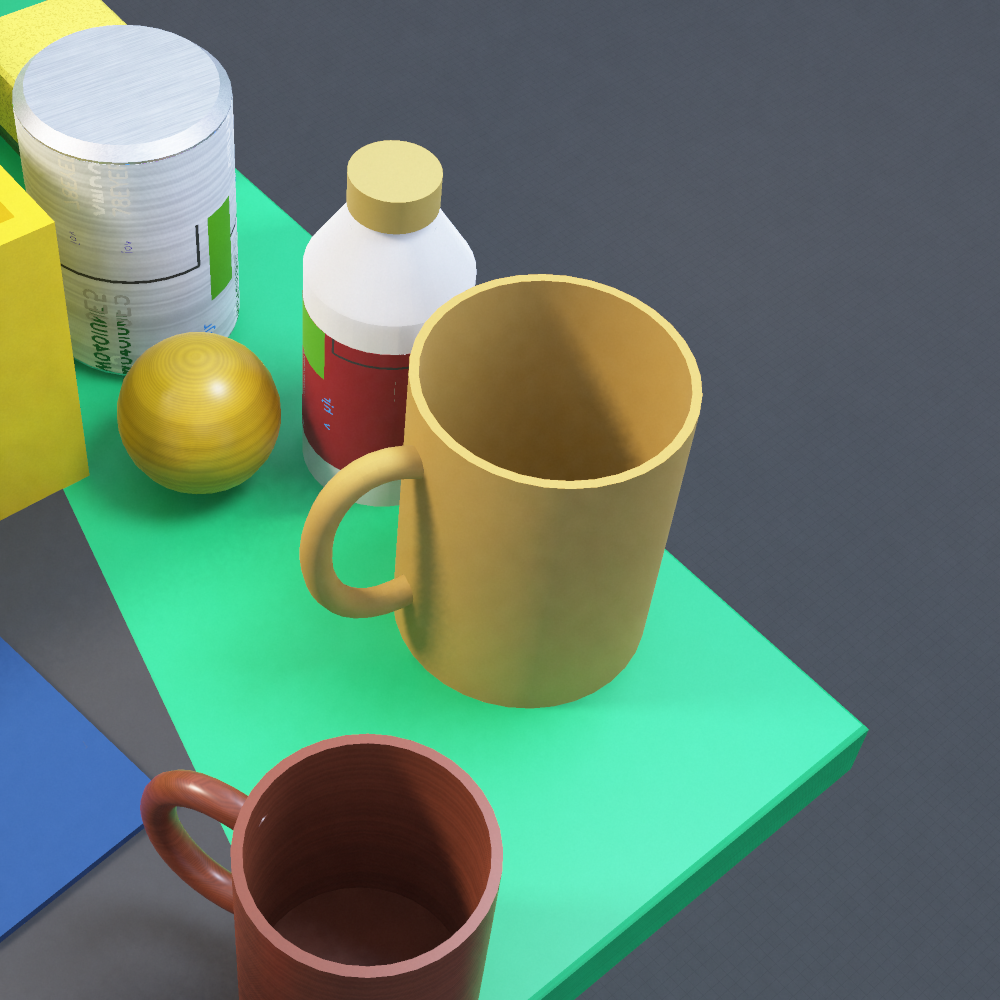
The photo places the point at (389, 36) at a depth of 1.968 m.
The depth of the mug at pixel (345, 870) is 0.529 m.
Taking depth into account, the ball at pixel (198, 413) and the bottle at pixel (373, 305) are 0.074 m apart.
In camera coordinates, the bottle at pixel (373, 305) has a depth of 0.568 m.
